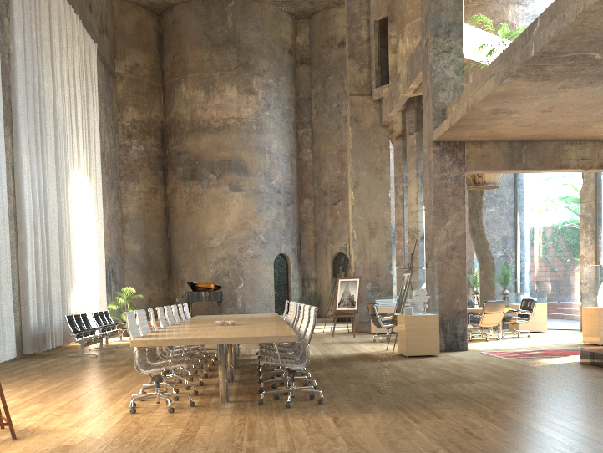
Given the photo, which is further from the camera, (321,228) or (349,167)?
(321,228)

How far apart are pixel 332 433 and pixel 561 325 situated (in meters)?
28.2

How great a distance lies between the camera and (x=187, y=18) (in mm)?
27697

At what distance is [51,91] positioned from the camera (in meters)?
17.8

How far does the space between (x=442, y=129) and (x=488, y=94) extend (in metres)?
2.53

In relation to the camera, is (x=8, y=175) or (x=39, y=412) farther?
(x=8, y=175)

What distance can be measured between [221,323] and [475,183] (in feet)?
34.1

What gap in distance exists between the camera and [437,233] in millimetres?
13537

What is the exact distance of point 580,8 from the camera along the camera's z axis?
298 inches

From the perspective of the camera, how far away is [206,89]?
27249mm

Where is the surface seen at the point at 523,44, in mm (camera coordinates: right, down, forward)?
(2867, -2315, 9815)

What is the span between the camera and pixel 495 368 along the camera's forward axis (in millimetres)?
10378

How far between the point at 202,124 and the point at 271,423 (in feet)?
71.0

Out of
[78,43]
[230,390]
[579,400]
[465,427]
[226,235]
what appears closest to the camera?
[465,427]

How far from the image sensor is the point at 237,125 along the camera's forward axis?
27.1m

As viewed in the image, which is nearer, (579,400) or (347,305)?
(579,400)

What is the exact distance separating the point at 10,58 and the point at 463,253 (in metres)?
9.71

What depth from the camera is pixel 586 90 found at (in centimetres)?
1038

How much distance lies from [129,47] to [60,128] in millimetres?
10039

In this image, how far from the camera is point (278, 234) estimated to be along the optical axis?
27391 mm

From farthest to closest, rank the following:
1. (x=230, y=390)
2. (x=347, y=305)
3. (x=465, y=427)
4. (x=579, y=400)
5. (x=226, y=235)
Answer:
(x=226, y=235) > (x=347, y=305) > (x=230, y=390) > (x=579, y=400) > (x=465, y=427)

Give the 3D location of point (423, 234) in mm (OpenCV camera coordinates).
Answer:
(3272, 219, 19825)

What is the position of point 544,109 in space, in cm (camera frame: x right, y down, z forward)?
(369, -176, 1138)
